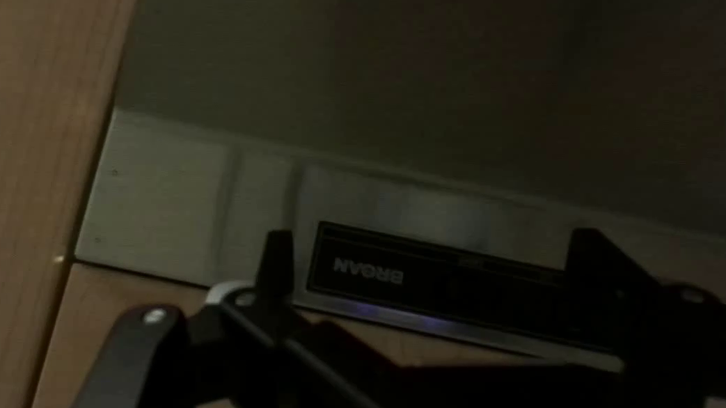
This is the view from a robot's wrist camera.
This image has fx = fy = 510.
Point (571, 186) is at a depth of 9 in.
distance from point (346, 382) to point (470, 154) is roughly 6 in
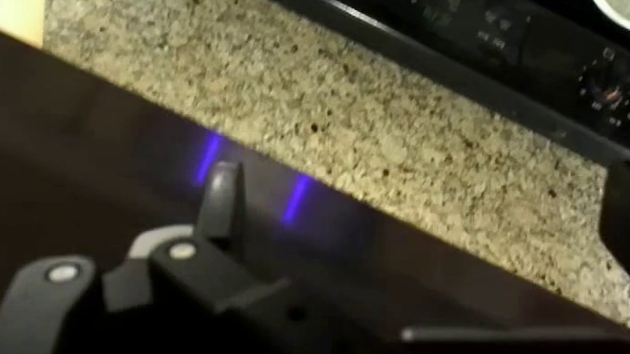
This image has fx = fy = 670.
Point (568, 239) is at a depth of 35 in.
distance from point (295, 138) to point (202, 231) is roughly 27 in
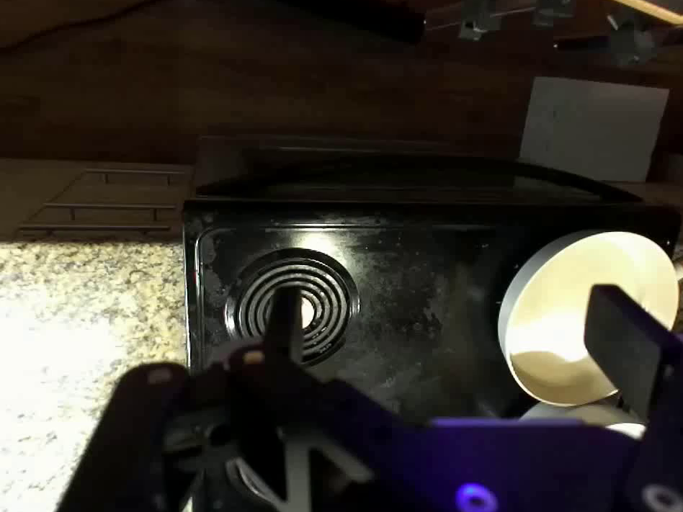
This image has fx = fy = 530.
Point (485, 69) is at a depth of 66 in.
distance from point (42, 87) to point (138, 130) is roughly 10 in
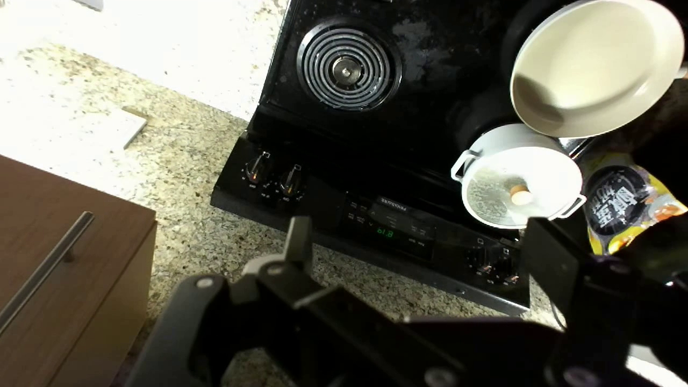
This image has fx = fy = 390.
Point (590, 338) is at a depth of 3 in.
distance from point (152, 135) to point (289, 108) is roughly 13 in
